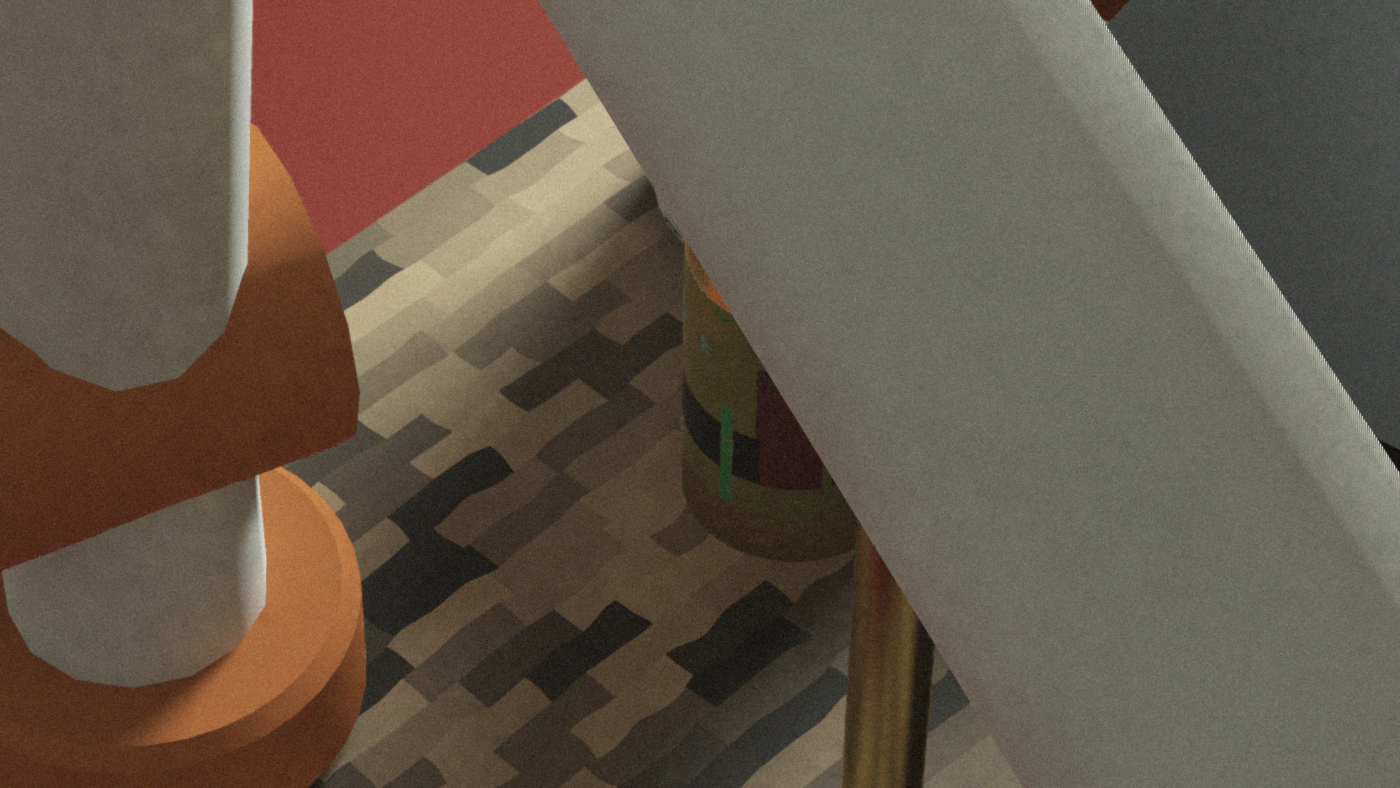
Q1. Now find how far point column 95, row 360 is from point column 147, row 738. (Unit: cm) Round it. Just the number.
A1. 11

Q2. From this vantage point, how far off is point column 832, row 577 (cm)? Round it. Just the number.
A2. 97

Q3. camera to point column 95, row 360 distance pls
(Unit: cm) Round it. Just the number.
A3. 82

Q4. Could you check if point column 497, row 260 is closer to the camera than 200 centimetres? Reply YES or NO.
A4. YES

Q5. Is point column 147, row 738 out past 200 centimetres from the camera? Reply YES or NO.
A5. NO

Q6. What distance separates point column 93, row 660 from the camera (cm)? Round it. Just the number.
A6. 89

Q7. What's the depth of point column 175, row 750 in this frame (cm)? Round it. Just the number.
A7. 89

